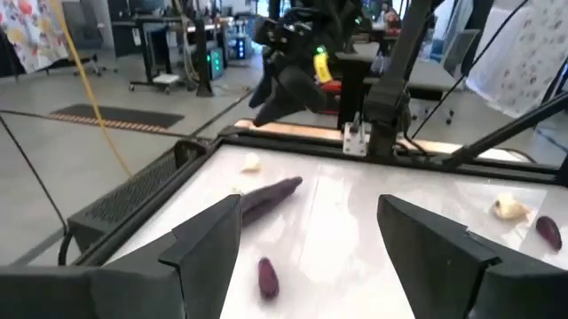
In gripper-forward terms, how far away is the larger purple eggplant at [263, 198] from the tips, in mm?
about 302mm

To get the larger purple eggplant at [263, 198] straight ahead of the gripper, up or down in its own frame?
down

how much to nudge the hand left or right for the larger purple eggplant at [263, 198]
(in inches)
left: 1.9in

